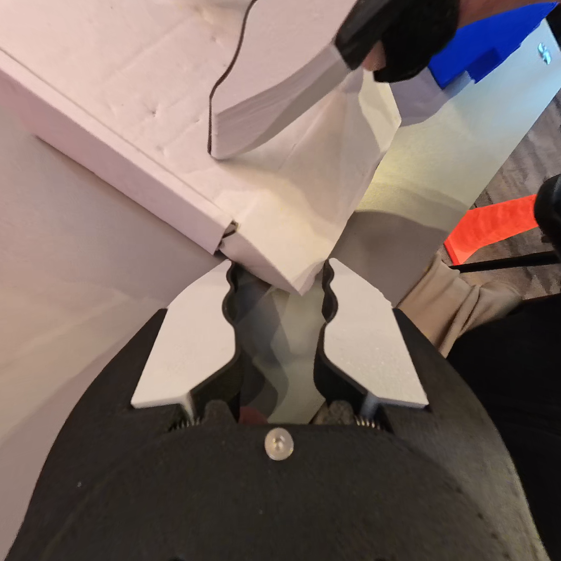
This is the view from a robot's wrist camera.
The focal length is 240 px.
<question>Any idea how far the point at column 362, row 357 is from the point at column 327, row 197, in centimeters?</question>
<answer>8.4 cm.</answer>
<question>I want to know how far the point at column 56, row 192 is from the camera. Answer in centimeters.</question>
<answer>11.7 cm.</answer>
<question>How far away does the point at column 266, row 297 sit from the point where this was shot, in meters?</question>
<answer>0.153 m.</answer>
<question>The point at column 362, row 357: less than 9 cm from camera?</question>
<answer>Yep.</answer>
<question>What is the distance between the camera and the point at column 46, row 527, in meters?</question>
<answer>0.042 m.</answer>
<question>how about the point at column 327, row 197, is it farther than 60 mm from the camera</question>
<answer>Yep.</answer>
